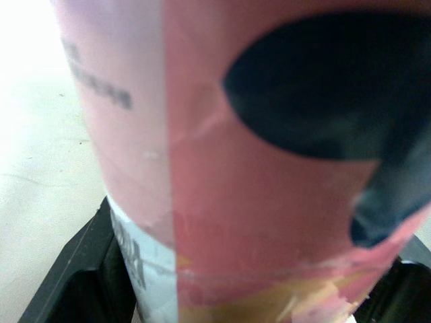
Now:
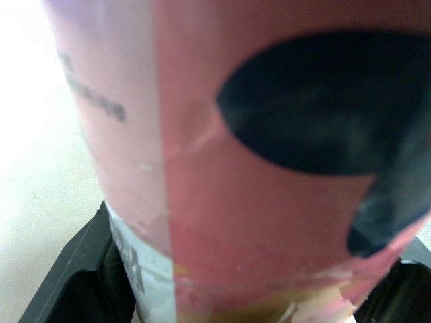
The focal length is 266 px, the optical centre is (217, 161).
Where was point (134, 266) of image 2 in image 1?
on the gripper
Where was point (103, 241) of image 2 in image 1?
on the gripper
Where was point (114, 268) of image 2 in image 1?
on the gripper
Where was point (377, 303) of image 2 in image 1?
on the gripper
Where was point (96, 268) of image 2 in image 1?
on the gripper
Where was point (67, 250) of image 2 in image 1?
on the gripper
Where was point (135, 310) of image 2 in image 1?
on the gripper
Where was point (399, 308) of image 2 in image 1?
on the gripper
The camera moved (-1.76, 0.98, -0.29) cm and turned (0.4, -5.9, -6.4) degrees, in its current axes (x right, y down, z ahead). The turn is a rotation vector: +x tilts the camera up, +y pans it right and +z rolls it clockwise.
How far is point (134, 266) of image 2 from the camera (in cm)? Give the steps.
Same point in image 1: it moves with the camera, so can't triangulate
Estimated depth ≈ 6.1 cm
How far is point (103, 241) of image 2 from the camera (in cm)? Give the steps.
Same point in image 1: it moves with the camera, so can't triangulate
Estimated depth ≈ 6.2 cm
